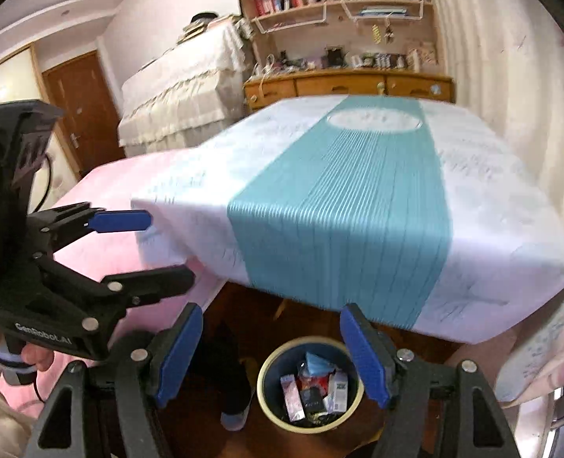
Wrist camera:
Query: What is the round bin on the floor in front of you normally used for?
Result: It is normally used for holding trash.
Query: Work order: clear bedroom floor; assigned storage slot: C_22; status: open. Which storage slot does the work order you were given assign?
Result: C_22
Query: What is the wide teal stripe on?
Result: The cloth covering the table
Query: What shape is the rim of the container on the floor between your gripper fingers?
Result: The rim is round.
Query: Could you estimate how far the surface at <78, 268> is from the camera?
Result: 465 millimeters
